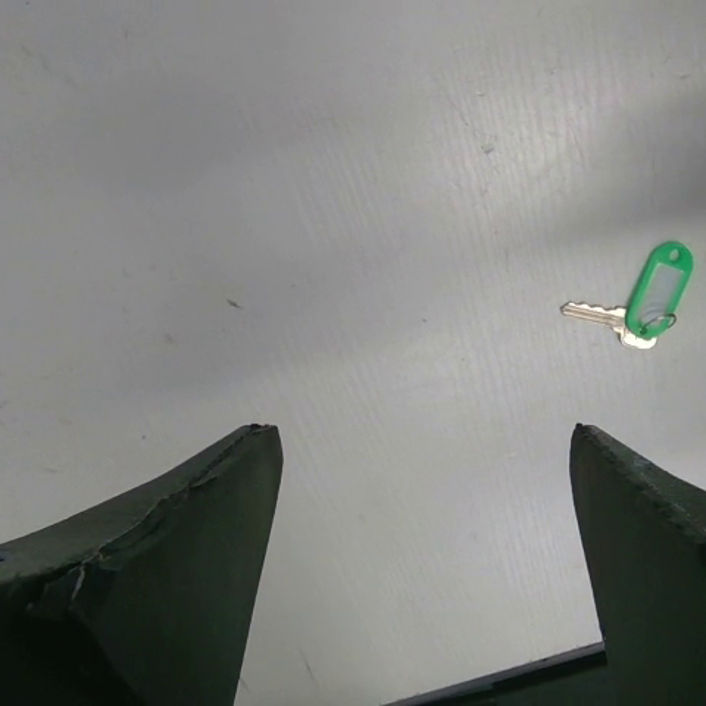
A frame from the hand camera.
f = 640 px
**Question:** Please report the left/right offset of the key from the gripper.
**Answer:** 0.074 metres right to line up with the key.

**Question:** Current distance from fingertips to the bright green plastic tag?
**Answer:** 0.211 metres, roughly.

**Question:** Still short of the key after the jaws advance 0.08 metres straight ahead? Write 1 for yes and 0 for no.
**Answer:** 1

